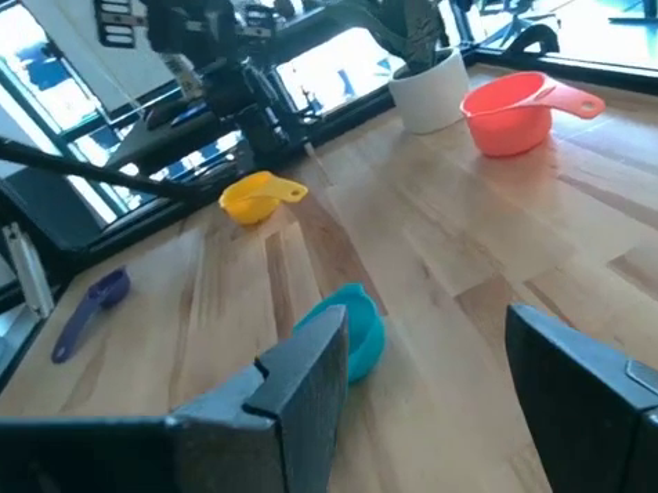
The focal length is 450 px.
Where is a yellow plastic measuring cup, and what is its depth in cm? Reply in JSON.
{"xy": [250, 198], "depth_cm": 54.0}
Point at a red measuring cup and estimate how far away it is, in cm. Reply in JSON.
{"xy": [512, 134], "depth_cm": 42.2}
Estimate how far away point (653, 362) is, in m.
0.220
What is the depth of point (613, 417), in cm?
6.4
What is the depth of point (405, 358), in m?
0.288
